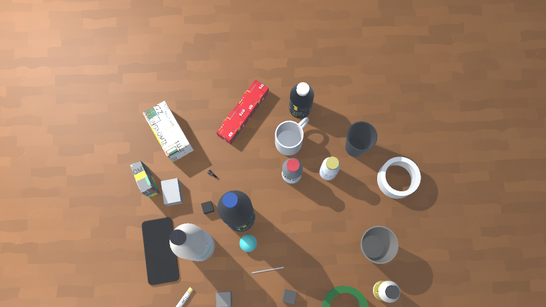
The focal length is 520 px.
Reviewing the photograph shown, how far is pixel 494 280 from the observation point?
4.173 feet

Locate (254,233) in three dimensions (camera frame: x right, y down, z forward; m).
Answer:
(-0.047, 0.202, 1.302)

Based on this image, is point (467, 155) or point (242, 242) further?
point (467, 155)

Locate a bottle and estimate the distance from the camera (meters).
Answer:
[236,211], 1.079 meters

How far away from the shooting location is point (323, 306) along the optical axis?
121.5cm

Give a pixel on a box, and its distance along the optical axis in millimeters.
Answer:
(242, 111), 1337 millimeters

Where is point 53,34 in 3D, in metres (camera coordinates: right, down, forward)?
(-0.607, -0.329, 1.432)

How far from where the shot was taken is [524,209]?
1.31m

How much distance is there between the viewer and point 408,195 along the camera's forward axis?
4.276 ft

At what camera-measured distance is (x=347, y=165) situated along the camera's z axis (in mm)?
1341

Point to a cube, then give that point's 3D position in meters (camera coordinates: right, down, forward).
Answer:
[289,296], at (0.040, 0.343, 1.237)

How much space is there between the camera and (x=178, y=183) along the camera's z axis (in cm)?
130.8

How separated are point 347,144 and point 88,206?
67.5 centimetres

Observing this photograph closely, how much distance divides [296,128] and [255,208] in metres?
0.23

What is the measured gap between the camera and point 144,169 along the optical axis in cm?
125.4

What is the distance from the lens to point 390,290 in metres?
1.16

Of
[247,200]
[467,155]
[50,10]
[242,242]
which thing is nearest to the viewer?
[247,200]

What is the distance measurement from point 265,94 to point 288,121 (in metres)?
0.13

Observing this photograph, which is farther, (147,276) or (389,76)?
(389,76)

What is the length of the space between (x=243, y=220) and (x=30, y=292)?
0.59 meters
